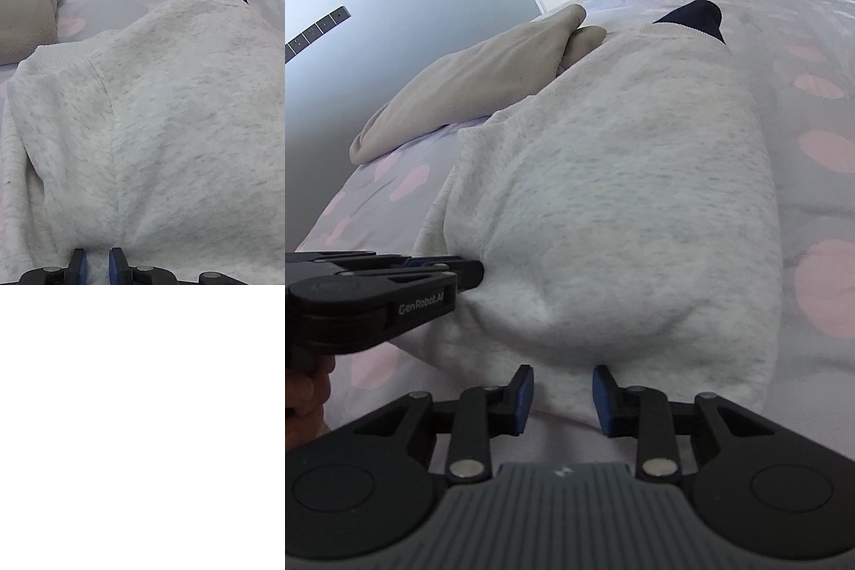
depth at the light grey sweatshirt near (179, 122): 6 in
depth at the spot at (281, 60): 8 in
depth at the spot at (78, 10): 19 in
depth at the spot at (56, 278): 4 in
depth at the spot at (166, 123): 6 in
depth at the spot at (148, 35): 9 in
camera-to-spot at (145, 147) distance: 6 in
